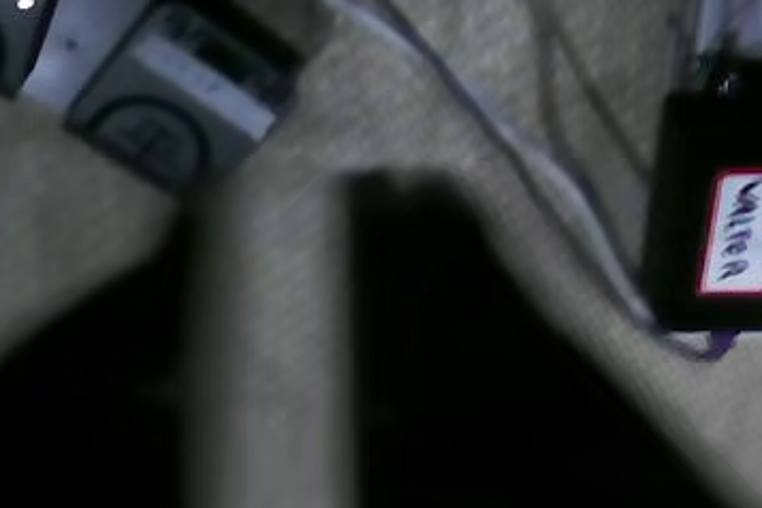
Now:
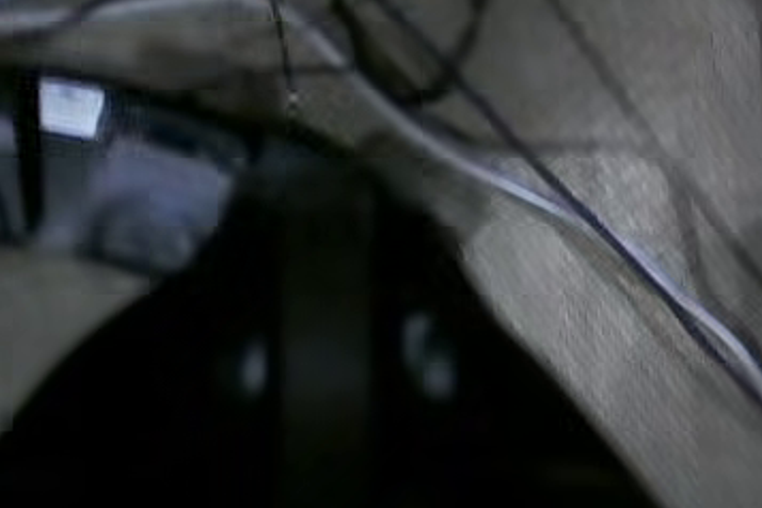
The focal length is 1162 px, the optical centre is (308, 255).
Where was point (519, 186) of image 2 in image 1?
[366, 10]
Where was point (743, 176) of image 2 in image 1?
[614, 17]
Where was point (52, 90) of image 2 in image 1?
out of view
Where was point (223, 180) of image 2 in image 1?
out of view
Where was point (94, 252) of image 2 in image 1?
out of view
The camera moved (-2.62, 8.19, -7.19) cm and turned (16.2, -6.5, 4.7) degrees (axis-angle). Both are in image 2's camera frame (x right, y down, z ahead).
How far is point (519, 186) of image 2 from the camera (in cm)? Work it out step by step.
Match in image 1: (366, 10)
Lens distortion: small
With the camera's turn undone = (366, 10) rotated by (-16.2, 6.5, -4.7) degrees = (491, 332)
Parallax in y = 332 - 186 = 146 px
Pixels from centre = 332 - 255 = 77 px
Depth = (focal length * move down - pixels from centre * move ahead) / parallax = (1162 * 8.19 - 77 * (-7.19)) / 146 = (9516.78 - (-553.63)) / 146 = 10070.41 / 146 = 69.0 cm
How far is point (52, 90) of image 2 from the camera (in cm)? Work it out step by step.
Match in image 1: out of view, so can't triangulate
Depth by eye ~ 69.0 cm
